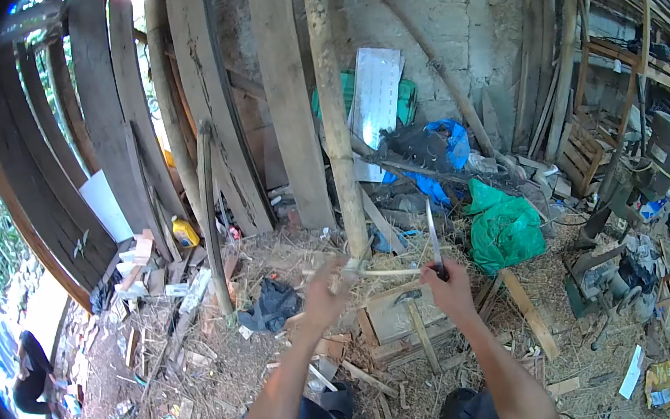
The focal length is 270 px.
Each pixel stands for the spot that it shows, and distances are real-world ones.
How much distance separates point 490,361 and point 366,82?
1247mm

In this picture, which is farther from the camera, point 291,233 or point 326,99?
point 291,233

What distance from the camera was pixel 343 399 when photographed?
71.7 cm

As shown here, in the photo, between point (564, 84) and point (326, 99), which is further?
point (564, 84)

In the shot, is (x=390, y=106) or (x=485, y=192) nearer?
(x=485, y=192)

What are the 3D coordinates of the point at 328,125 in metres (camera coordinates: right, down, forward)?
(-0.027, -0.281, 0.885)

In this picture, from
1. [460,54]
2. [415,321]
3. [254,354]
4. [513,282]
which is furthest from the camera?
[460,54]

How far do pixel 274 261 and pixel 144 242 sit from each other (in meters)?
0.766

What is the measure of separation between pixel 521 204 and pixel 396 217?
1.695 ft

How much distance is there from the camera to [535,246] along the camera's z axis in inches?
31.13

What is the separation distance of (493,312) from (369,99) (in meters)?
1.072

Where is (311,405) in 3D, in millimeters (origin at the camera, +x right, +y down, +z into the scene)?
(-51, 318, 359)

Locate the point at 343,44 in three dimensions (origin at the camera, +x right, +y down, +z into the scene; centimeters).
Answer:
(1.3, -82.8, 118.4)

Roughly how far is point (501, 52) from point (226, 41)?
147.7 cm

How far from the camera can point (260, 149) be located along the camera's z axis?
1.534m

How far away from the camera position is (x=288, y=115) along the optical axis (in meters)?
1.007

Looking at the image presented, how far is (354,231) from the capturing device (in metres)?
1.011

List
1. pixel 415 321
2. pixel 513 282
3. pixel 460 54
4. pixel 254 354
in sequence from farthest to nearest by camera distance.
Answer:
1. pixel 460 54
2. pixel 254 354
3. pixel 513 282
4. pixel 415 321

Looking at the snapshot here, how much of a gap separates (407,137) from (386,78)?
34.0 centimetres

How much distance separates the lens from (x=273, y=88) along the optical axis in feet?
3.116

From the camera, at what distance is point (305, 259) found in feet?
3.858

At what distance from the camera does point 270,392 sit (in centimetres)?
32.0

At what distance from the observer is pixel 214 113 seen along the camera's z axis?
1017 mm
